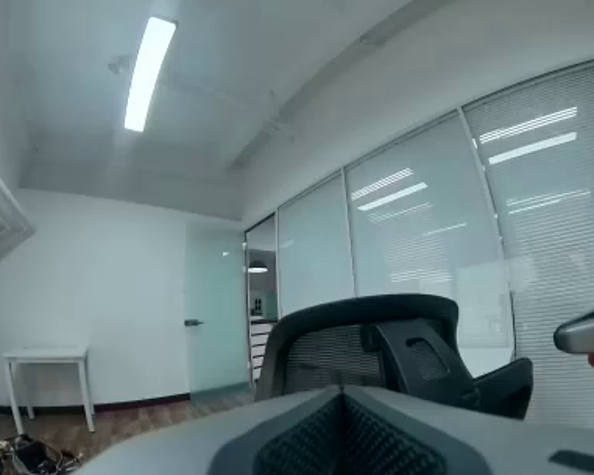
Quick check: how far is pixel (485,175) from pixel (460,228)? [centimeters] roughly 35.7 cm
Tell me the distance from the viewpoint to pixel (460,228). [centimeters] roughly 120.7 cm
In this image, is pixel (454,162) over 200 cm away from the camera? no
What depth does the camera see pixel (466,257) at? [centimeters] roughly 115.2 cm
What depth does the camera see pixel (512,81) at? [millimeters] roughly 977 mm
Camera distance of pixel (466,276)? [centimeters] roughly 113.4 cm
